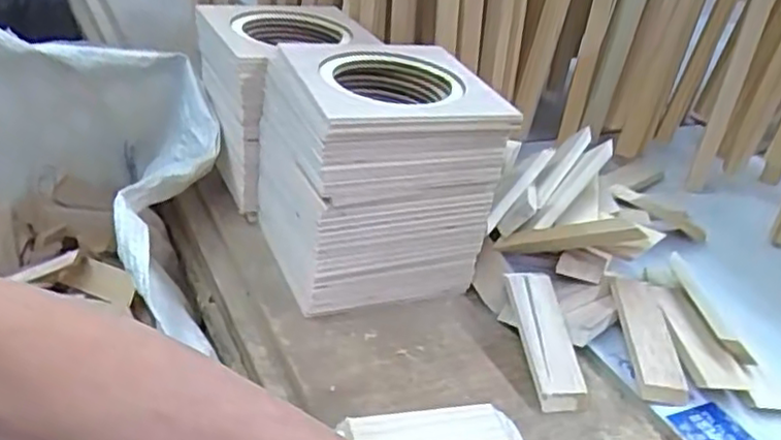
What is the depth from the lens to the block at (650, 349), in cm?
44.3
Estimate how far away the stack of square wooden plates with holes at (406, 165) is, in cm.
48.4
